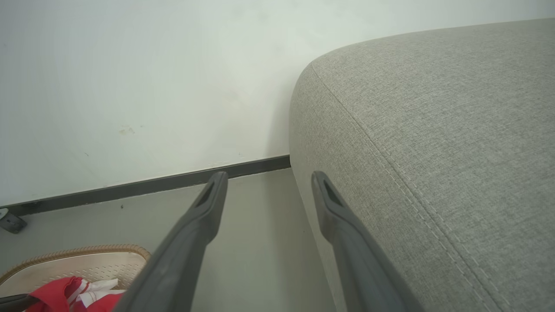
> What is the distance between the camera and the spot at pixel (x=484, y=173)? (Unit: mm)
Roughly 123 mm.
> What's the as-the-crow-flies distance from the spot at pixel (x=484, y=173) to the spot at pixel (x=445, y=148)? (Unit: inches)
I get 1.1 in.
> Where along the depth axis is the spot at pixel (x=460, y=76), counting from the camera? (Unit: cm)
About 18.3 cm.
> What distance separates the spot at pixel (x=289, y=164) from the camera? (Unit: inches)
About 23.1 in.
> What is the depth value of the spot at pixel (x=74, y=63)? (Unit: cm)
It's about 35.2 cm away.
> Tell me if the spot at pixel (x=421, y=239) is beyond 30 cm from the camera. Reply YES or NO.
NO
